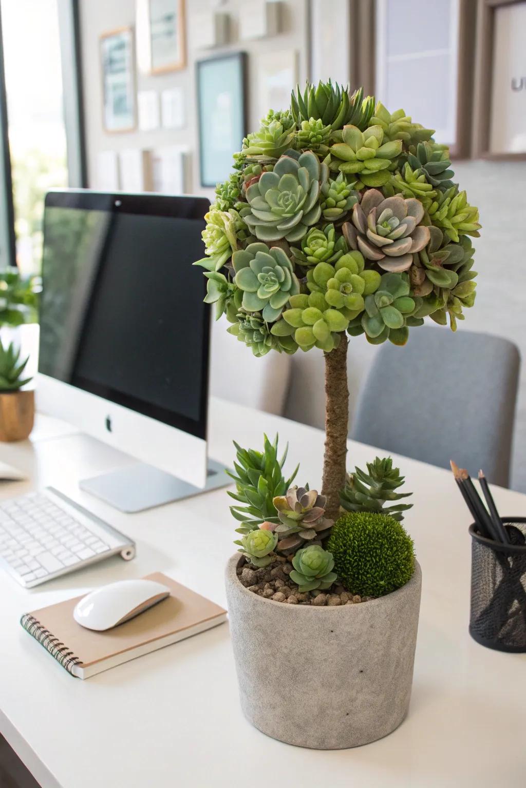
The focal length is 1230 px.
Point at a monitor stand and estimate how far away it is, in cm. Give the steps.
Location: (148, 486)
Endpoints: (82, 489), (228, 480)
Apparent size = sqrt((228 - 82)**2 + (489 - 480)**2) = 146 px
Actual size ~ 19.7 cm
Distance from the camera = focal length * actual size / apparent size = 1230 * 19.7 / 146 = 166.0 cm
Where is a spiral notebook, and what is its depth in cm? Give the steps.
Location: (125, 635)
Endpoints: (41, 645), (225, 611)
Apparent size = sqrt((225 - 41)**2 + (645 - 611)**2) = 187 px
Actual size ~ 18.4 cm
Distance from the camera = focal length * actual size / apparent size = 1230 * 18.4 / 187 = 121.0 cm
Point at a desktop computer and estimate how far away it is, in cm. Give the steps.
Location: (129, 338)
Endpoints: (107, 194), (154, 504)
Apparent size = sqrt((154 - 107)**2 + (504 - 194)**2) = 314 px
Actual size ~ 41.4 cm
Distance from the camera = focal length * actual size / apparent size = 1230 * 41.4 / 314 = 162.2 cm
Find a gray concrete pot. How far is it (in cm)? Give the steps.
Location: (323, 664)
Endpoints: (235, 656), (412, 672)
Apparent size = sqrt((412 - 235)**2 + (672 - 656)**2) = 178 px
Actual size ~ 14.8 cm
Distance from the camera = focal length * actual size / apparent size = 1230 * 14.8 / 178 = 102.3 cm
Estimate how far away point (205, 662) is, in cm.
118.2
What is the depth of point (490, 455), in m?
1.87
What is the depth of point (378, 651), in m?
1.02
